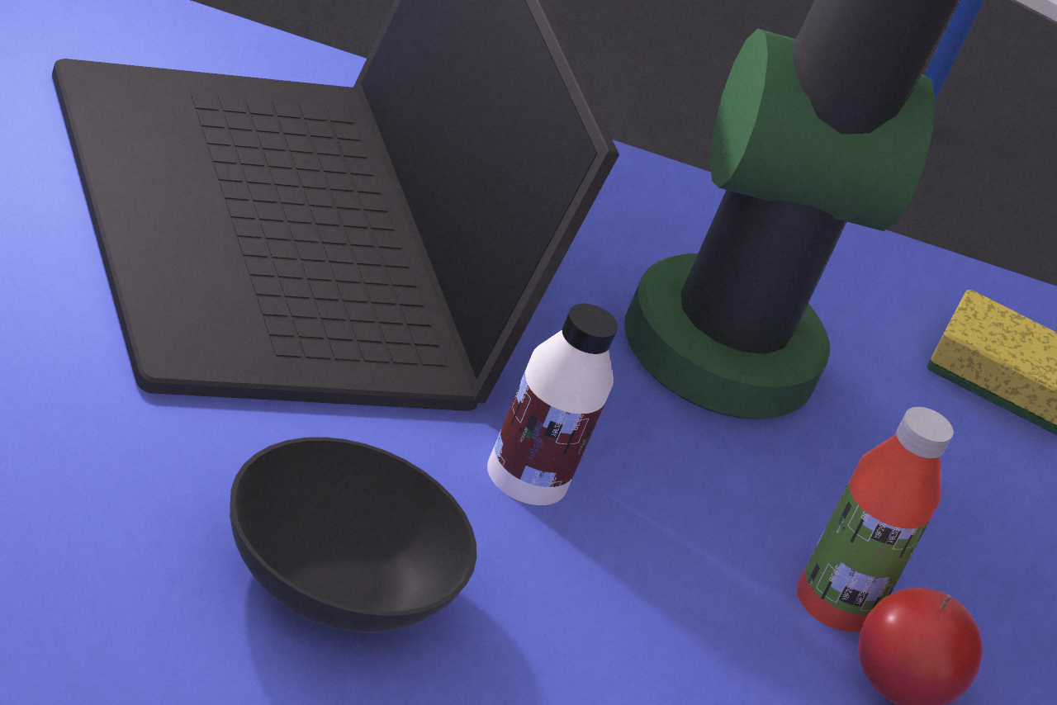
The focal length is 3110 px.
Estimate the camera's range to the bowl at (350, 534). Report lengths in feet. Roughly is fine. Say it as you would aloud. Six feet.
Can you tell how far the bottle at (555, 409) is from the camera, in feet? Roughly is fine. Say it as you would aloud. Six feet.
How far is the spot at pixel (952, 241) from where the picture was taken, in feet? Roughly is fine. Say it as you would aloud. Thirteen feet.
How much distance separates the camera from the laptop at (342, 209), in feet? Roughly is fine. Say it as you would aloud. Seven feet.
